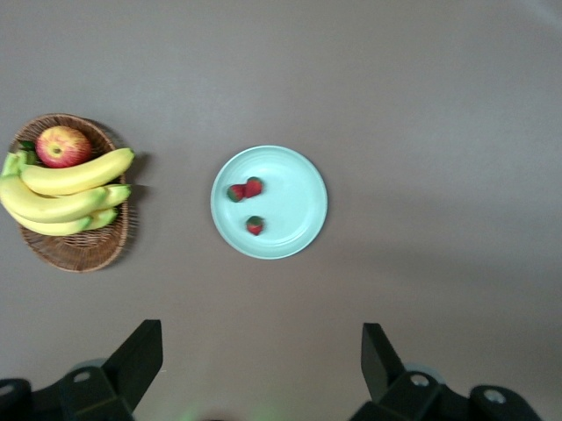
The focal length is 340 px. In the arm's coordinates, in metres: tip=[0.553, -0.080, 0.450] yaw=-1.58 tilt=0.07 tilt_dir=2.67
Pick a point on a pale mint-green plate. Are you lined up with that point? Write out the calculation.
Pale mint-green plate: pixel (291, 203)
Spot straight below the gripper: (285, 211)
Error right in the picture: about 0.011 m
Error up in the picture: about 0.014 m
Picture right, in the arm's axes = (cos(yaw), sin(yaw)) = (cos(-1.58), sin(-1.58)) = (-0.009, -1.000)
Picture up, in the arm's axes = (-sin(yaw), cos(yaw)) = (1.000, -0.009)
Move = error right * picture right + error up * picture up = 0.011 * (-0.009, -1.000) + 0.014 * (1.000, -0.009) = (0.014, -0.011) m
New position = tip + move = (0.553, -0.080) + (0.014, -0.011) = (0.567, -0.091) m
Length of the move = sqrt(0.014^2 + (-0.011)^2) = 0.018 m
Lined up (within 0.02 m)? 0.018 < 0.02, so yes
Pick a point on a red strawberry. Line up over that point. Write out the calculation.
Red strawberry: pixel (255, 224)
Spot straight below the gripper: (285, 211)
Error right in the picture: about -0.054 m
Error up in the picture: about -0.018 m
Picture right, in the arm's axes = (cos(yaw), sin(yaw)) = (cos(-1.58), sin(-1.58)) = (-0.009, -1.000)
Picture up, in the arm's axes = (-sin(yaw), cos(yaw)) = (1.000, -0.009)
Move = error right * picture right + error up * picture up = -0.054 * (-0.009, -1.000) + (-0.018) * (1.000, -0.009) = (-0.018, 0.054) m
New position = tip + move = (0.553, -0.080) + (-0.018, 0.054) = (0.535, -0.026) m
Length of the move = sqrt((-0.018)^2 + 0.054^2) = 0.057 m
Lined up already (within 0.02 m)? 0.057 >= 0.02, so no
